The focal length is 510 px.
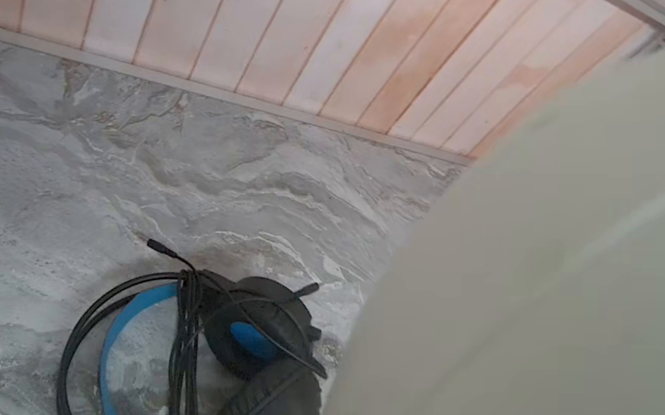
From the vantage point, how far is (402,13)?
2.247 ft

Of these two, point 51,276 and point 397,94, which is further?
point 397,94

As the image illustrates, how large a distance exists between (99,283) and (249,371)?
166 millimetres

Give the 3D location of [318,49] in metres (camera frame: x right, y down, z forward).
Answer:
(-0.021, -0.213, 0.711)

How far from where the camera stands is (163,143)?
61.6 centimetres

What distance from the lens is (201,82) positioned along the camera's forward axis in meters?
0.722

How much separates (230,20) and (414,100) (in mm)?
331

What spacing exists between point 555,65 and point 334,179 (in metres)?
0.408

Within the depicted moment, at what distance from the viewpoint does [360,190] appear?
0.756 metres

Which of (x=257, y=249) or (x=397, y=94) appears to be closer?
(x=257, y=249)

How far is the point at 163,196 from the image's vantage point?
0.586 metres

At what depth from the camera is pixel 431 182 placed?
0.848 meters

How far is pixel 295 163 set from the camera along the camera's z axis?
712mm

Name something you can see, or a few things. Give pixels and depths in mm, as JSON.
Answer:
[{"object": "headband", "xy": [121, 356], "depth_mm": 493}, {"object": "black headphones", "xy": [192, 375], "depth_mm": 457}]

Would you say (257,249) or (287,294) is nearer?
(287,294)

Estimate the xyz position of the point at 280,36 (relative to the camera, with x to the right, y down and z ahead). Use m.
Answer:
(-0.072, -0.221, 0.680)

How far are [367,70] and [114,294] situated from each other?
46.0 centimetres

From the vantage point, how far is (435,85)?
2.654ft
